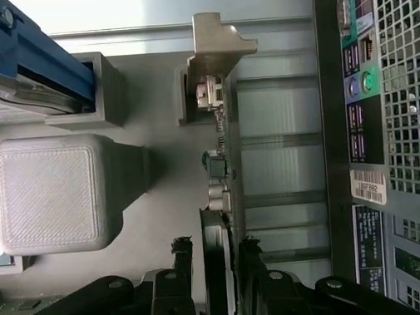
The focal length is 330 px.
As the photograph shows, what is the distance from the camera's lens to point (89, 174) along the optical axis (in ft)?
0.249

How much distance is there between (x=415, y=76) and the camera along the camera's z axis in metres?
0.145

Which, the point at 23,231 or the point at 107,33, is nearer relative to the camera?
the point at 23,231

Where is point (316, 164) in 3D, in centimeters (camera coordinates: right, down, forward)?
(7.3, 0.5, 22.6)

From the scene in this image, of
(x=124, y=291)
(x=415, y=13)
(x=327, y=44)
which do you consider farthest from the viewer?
(x=327, y=44)

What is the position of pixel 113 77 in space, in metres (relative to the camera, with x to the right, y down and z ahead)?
(-0.058, -0.048, 0.195)

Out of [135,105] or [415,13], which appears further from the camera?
[135,105]

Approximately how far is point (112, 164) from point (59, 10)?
0.608ft

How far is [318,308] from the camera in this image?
3.75 inches

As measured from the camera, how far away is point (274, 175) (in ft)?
0.742

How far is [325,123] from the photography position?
0.691 ft

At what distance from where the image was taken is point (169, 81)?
0.215m

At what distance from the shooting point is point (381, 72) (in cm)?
16.9

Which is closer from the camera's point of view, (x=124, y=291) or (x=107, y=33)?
(x=124, y=291)

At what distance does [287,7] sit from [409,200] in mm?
145

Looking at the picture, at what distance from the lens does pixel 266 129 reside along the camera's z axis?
0.739ft

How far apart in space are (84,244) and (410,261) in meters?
0.182

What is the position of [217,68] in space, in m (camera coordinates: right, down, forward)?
(0.003, -0.034, 0.124)

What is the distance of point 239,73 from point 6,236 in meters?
0.180

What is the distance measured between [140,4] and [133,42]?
0.027 meters

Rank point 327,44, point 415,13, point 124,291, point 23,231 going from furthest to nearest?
1. point 327,44
2. point 415,13
3. point 124,291
4. point 23,231

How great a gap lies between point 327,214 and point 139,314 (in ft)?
0.541

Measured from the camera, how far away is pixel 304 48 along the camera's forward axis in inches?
8.81
